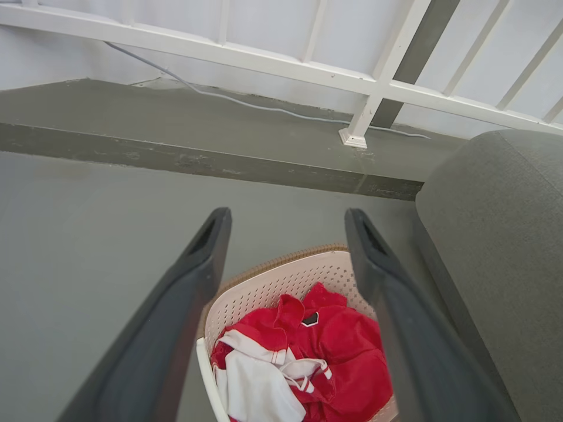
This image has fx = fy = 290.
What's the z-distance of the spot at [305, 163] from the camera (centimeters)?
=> 70.8 centimeters
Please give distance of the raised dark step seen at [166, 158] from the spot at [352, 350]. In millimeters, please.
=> 541 millimeters
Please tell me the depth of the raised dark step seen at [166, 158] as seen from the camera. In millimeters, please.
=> 650 millimeters
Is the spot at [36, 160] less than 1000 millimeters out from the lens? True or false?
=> true
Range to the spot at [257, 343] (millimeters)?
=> 422 millimeters
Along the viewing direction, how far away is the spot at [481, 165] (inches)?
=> 19.6 inches
